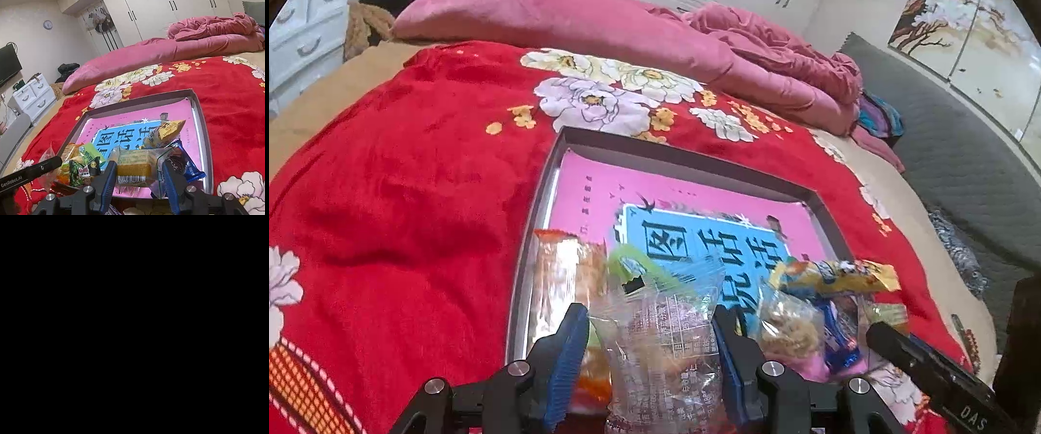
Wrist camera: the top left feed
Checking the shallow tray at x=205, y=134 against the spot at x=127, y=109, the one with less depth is the shallow tray at x=205, y=134.
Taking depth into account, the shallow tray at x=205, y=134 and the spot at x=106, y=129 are 9 inches apart.
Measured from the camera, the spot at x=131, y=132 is 10 inches away.
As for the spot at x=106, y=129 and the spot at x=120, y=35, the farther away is the spot at x=120, y=35.
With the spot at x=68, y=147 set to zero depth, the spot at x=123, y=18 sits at 74 inches.
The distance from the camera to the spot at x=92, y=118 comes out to 15 inches.
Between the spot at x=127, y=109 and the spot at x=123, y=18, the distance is 101 inches.
